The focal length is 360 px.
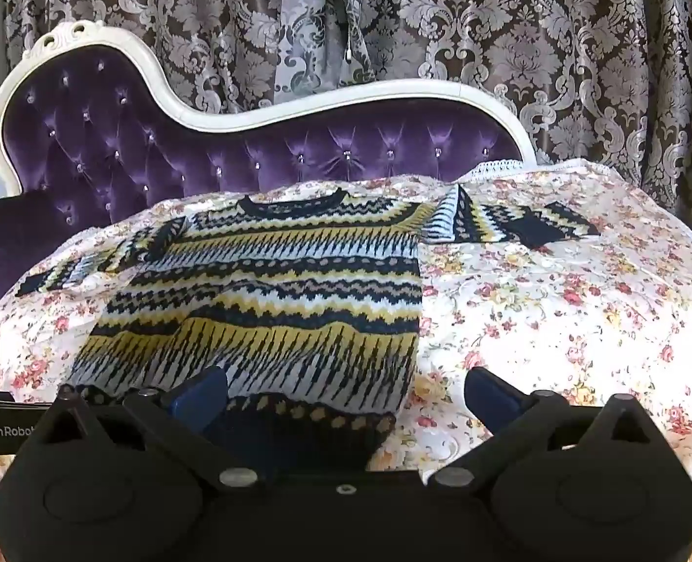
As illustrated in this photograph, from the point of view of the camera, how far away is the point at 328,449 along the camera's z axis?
209mm

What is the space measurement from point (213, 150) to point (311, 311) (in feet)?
1.773

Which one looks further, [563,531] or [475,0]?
[475,0]

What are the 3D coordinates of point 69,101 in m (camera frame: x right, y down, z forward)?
(-0.620, -0.404, 0.565)

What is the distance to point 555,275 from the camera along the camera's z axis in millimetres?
358

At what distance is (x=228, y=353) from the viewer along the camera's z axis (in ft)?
0.969

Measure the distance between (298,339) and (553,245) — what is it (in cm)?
33.9

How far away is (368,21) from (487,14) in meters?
0.237

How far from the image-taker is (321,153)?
0.679 meters

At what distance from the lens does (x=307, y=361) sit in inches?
10.74

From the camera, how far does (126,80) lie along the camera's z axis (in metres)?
0.615

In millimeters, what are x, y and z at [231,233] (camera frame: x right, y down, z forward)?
(-168, -70, 516)

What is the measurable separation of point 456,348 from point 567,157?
62.3 cm

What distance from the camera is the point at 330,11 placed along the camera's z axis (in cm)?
56.5

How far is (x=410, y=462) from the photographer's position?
0.214m

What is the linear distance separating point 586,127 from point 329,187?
0.576 m

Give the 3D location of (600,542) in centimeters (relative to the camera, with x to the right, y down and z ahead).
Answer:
(3.6, 3.7, 3.2)

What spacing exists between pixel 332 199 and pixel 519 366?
39.0 cm

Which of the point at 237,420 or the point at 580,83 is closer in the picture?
the point at 237,420

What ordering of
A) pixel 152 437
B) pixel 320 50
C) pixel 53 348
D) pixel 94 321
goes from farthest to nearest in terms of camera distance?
1. pixel 320 50
2. pixel 94 321
3. pixel 53 348
4. pixel 152 437

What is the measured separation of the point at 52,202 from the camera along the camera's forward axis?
613mm

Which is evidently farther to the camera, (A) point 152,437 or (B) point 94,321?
(B) point 94,321

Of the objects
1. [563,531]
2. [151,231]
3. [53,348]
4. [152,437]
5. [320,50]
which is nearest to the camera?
[563,531]
